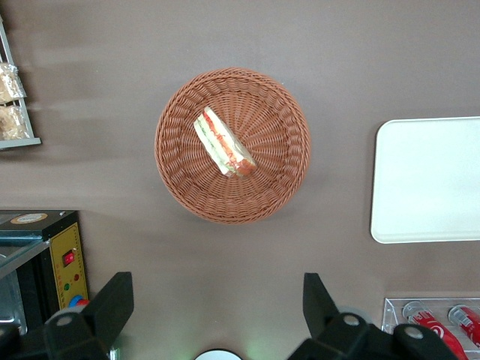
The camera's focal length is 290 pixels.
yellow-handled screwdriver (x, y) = Yellow-handled screwdriver not visible.
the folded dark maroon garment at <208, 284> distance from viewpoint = Folded dark maroon garment not found.
the tray at <427, 180> camera range = 60.6cm.
basket (x, y) = <180, 184>
